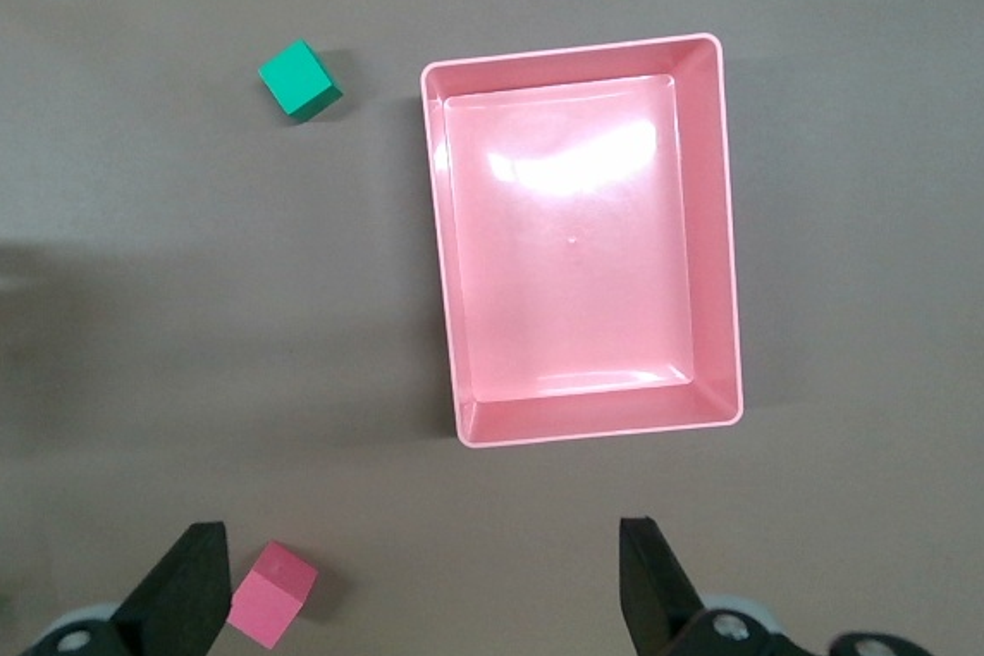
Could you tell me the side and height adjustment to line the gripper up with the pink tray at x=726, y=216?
8.8 inches right / 2.9 inches up
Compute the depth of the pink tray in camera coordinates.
21.1 inches
